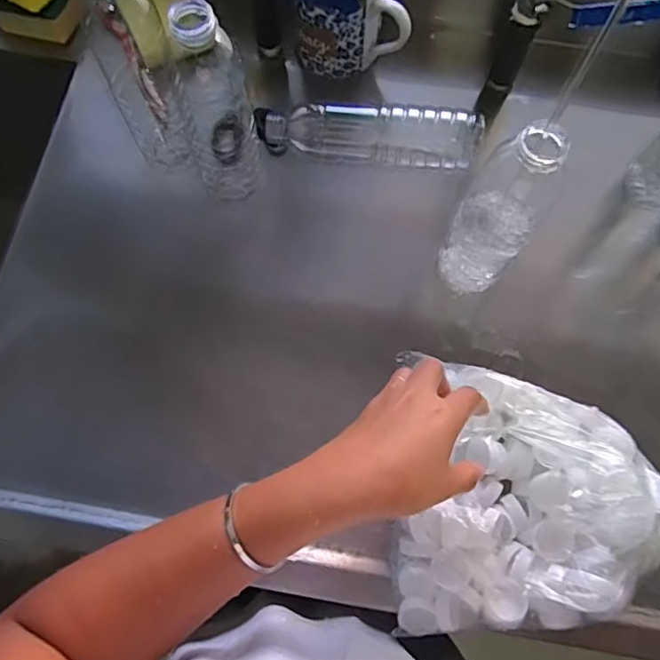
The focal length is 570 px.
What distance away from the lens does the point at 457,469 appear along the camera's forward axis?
1.191 feet

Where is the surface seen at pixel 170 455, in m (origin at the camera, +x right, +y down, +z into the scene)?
(-0.148, 0.117, 0.527)

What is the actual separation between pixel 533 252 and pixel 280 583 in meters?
0.442

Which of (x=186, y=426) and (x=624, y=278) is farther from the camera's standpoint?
(x=624, y=278)

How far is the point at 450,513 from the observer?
44.3 cm

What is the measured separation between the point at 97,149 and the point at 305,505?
42.0cm

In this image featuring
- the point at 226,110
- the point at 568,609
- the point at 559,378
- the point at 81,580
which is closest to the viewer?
the point at 81,580

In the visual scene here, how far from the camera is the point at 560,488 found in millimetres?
439

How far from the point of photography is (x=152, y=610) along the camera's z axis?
0.318 metres

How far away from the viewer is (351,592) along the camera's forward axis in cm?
46.7

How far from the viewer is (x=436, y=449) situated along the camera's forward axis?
1.136ft

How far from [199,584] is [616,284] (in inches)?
20.56

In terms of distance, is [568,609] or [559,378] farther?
[559,378]

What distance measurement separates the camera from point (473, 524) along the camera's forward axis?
0.436 m

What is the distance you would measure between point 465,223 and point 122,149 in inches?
13.33

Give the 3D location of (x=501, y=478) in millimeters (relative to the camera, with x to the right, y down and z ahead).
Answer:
(145, 126, 481)

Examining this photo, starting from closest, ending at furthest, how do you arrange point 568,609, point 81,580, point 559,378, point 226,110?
1. point 81,580
2. point 568,609
3. point 559,378
4. point 226,110

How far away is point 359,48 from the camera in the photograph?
590 mm

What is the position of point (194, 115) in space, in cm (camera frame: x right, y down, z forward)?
(-13.8, -21.7, 58.4)

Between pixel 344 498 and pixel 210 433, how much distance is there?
0.252 m

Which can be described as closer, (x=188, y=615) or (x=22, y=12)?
(x=188, y=615)

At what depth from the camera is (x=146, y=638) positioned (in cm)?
31.9

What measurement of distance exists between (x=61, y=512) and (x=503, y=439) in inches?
15.25
